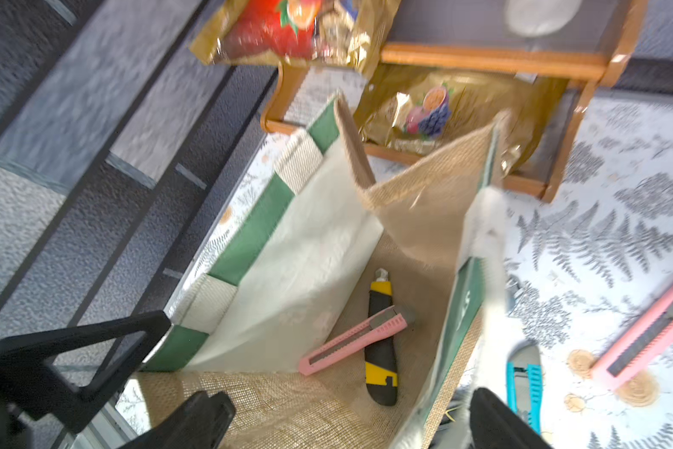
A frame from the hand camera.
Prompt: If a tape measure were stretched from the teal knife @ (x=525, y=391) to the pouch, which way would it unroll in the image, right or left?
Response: left

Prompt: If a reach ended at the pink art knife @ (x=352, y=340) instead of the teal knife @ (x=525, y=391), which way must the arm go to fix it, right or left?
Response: right

